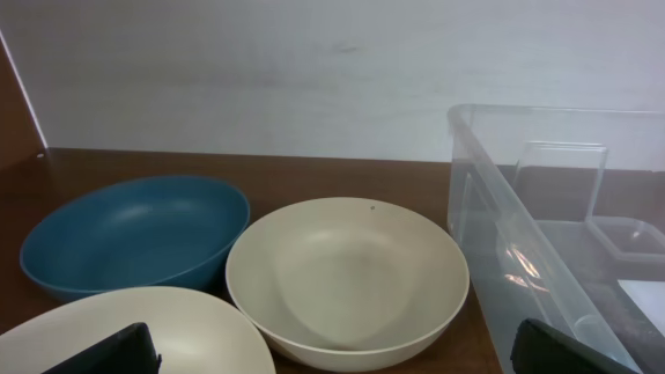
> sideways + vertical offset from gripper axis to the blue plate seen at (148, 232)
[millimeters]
Left by 217 mm / down by 139 mm
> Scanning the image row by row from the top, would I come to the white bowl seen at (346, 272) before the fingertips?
Yes
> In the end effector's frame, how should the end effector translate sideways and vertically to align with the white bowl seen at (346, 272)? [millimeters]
Right by 7 mm / down by 147 mm
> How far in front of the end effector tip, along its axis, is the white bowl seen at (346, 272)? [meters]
0.235 m
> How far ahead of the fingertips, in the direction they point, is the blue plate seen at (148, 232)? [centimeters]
30.0 cm
